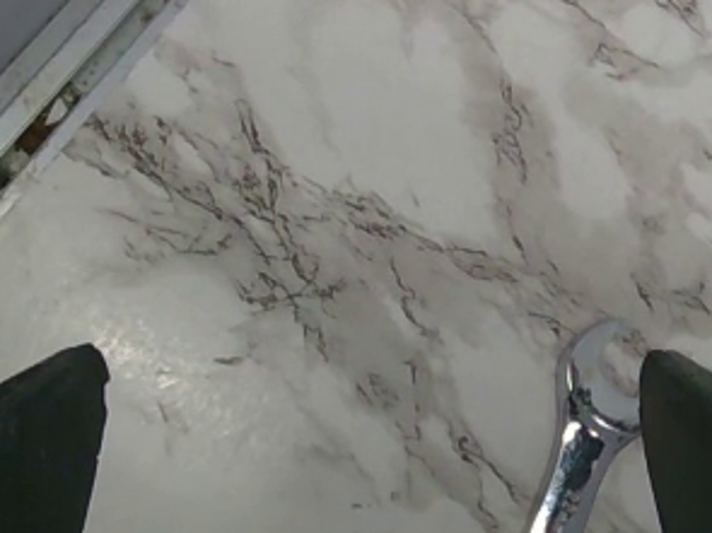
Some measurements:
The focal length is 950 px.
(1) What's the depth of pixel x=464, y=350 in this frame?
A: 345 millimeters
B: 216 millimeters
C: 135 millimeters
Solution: A
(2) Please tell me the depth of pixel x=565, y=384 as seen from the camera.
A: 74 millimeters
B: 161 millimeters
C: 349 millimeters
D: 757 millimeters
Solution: C
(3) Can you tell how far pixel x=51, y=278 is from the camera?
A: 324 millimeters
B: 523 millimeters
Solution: A
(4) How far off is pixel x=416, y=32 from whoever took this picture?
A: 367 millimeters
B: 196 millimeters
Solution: A
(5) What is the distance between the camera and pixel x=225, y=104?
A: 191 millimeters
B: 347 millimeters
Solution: B
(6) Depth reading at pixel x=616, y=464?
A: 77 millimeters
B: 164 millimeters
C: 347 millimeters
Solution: C
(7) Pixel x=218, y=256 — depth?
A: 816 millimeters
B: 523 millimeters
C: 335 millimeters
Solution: C
